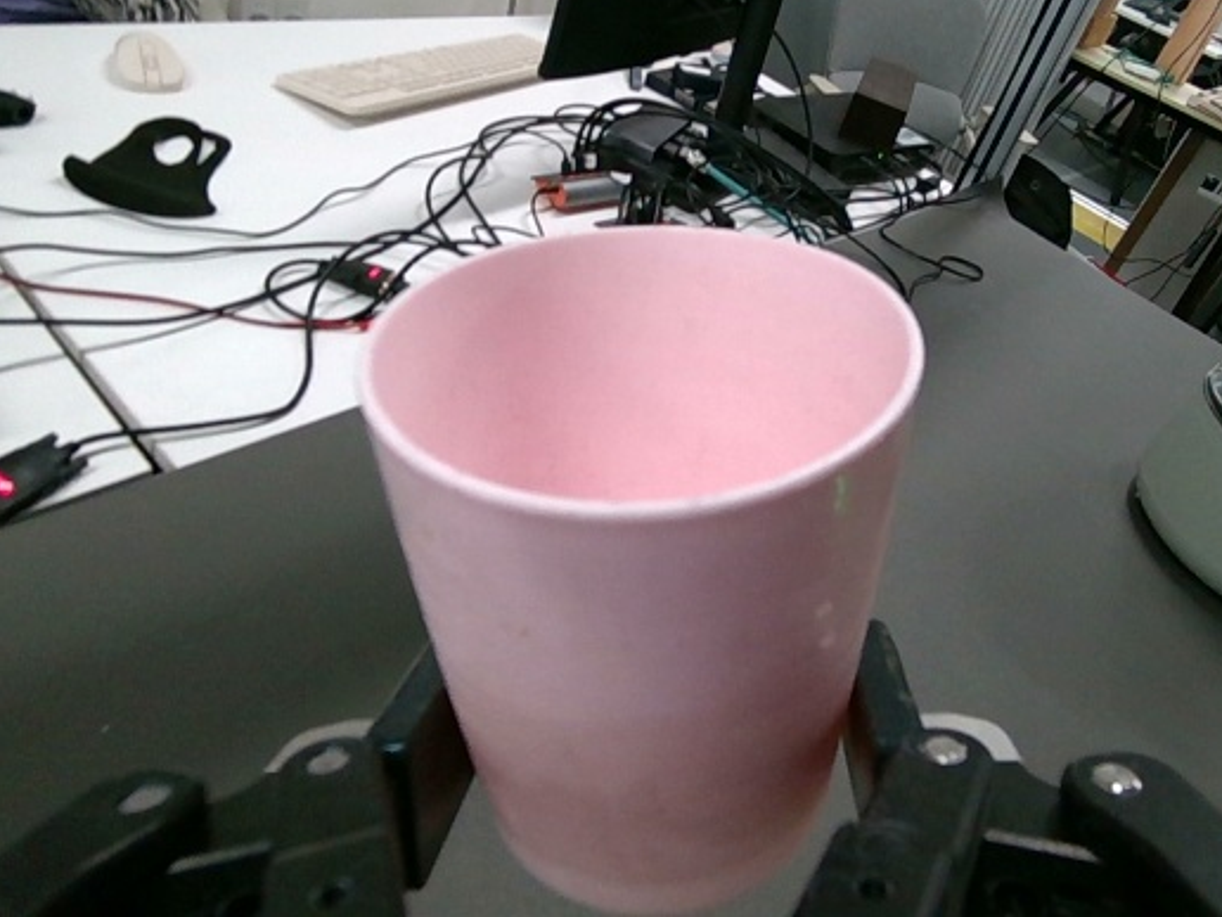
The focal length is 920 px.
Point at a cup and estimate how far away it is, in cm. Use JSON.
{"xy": [647, 515], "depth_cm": 8.8}
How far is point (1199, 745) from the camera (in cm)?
65.7
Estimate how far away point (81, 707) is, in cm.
45.4
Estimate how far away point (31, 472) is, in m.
0.542
